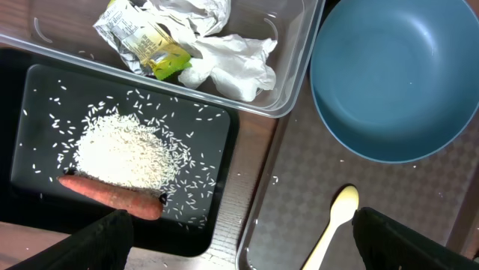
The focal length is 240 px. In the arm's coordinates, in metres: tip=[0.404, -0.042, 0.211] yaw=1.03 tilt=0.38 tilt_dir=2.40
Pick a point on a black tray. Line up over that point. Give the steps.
Black tray: pixel (47, 207)
Where the gripper would land: (226, 147)
Gap right in the picture ≈ -0.226 m
Gap up in the picture ≈ -0.078 m
Picture right, in the arm's axes = (cos(yaw), sin(yaw)) = (cos(1.03), sin(1.03)) = (0.515, 0.857)
Picture up, in the arm's axes = (-sin(yaw), cos(yaw)) = (-0.857, 0.515)
Move = gap right · picture right + gap up · picture up = -0.226 · (0.515, 0.857) + (-0.078) · (-0.857, 0.515) = (-0.050, -0.234) m
Goal = tip + move = (0.404, -0.042) + (-0.050, -0.234) = (0.354, -0.276) m
Distance to move = √((-0.050)² + (-0.234)²) = 0.239 m
Lined up before the move (within 0.02 m)? 0.239 ≥ 0.02, so no
